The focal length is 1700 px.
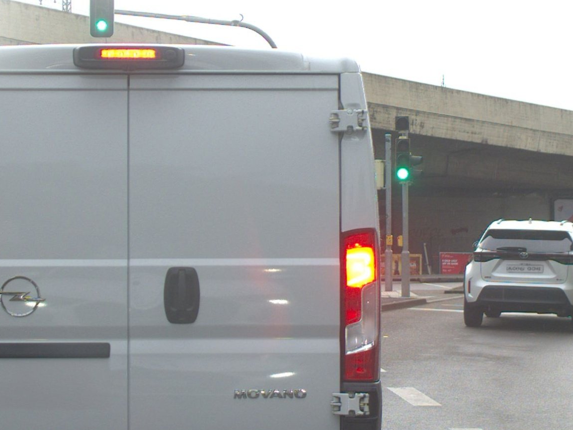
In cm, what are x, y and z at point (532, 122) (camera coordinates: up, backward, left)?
(336, -6235, -892)

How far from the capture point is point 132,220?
6657 mm

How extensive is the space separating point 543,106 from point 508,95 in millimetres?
2554

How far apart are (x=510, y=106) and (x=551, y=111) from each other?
3008 millimetres

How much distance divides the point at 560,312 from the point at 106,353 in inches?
730

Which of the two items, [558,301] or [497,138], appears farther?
[497,138]

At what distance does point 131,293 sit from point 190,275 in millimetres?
240

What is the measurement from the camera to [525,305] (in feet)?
78.3

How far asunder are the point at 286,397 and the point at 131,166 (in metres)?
1.08

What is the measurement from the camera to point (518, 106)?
61.6 meters

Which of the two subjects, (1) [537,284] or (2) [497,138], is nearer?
(1) [537,284]

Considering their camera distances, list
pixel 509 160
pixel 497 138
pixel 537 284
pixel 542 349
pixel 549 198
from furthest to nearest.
pixel 549 198
pixel 509 160
pixel 497 138
pixel 537 284
pixel 542 349

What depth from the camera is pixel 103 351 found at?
6.68 m

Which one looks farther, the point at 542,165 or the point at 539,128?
the point at 542,165

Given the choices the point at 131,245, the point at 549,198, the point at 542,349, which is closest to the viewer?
the point at 131,245

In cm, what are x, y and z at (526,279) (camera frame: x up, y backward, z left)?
(-89, -2375, -332)

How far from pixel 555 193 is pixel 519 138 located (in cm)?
1133

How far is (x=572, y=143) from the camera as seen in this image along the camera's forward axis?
65.0 meters

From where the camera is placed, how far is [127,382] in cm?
669

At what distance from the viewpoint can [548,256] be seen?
23.7 m

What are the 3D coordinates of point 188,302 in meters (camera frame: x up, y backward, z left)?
(-0.34, -6.65, 0.39)

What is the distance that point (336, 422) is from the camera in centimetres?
668

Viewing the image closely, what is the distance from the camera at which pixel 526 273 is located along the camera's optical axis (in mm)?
23778
